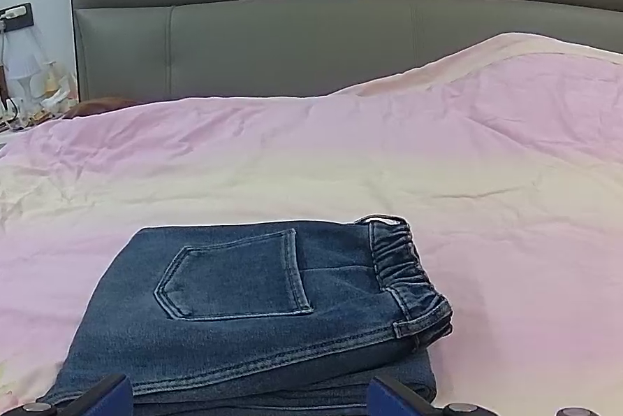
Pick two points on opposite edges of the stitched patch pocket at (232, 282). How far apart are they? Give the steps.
Real size ≈ 14.8 cm
Endpoints: (155, 296), (299, 271)
Size in pixels = √((299 − 155)² + (296 − 271)²) = 146 px
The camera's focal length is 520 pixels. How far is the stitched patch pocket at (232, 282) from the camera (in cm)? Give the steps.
Depth = focal length × real size ÷ size in pixels = 520 × 14.8 ÷ 146 = 52.7 cm
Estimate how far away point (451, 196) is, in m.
0.700
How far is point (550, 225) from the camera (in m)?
0.609
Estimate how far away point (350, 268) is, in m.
0.501
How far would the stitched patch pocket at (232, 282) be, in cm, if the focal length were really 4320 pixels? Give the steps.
Depth = focal length × real size ÷ size in pixels = 4320 × 14.8 ÷ 146 = 437.9 cm
